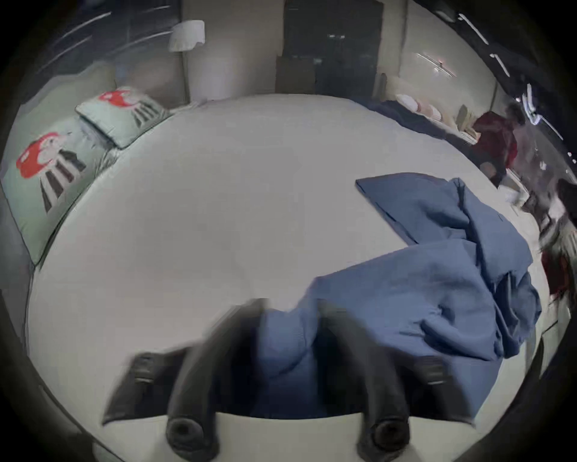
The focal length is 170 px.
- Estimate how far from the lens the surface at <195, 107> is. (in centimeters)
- Estimated at 67 centimeters.
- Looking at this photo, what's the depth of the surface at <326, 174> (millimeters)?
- Roughly 216 millimeters from the viewpoint.
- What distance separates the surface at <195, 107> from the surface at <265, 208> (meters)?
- It comes to 0.93 meters.
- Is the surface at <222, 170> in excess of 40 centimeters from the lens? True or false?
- False.
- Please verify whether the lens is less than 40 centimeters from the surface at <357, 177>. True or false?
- True.
